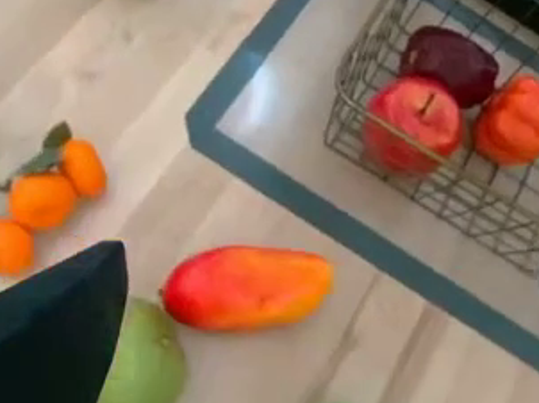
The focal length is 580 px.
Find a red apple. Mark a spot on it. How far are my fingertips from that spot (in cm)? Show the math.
Where the fingertips would meet: at (335, 265), depth: about 11.0 cm
Red apple: at (416, 122), depth: about 44.7 cm
Forward = object depth - fingertip depth = 44.7 - 11.0 = 33.7 cm
Right of the fingertips: about 9.4 cm
Down from the fingertips: about -5.1 cm
Straight-line distance = sqrt(forward^2 + right^2 + down^2) = sqrt(33.7^2 + 9.4^2 + (-5.1)^2) = 35.4 cm
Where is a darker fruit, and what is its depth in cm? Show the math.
Pixel: (452, 63)
Opposite edges: (408, 42), (493, 87)
Size in pixels = sqrt((493 - 408)^2 + (87 - 42)^2) = 96 px
True size: about 8.3 cm
Distance = focal length * true size / size in pixels = 580 * 8.3 / 96 = 50.1 cm
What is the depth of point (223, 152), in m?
0.48
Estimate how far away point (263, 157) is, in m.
0.49
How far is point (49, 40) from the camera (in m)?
0.48
